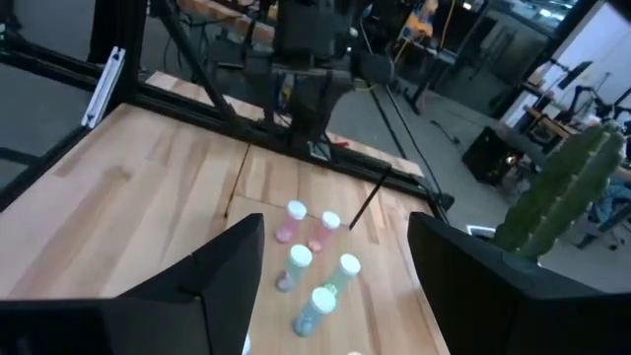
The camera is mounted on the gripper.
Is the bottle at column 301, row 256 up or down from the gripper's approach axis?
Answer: down
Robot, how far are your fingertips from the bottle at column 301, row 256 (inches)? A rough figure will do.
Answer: 10 inches
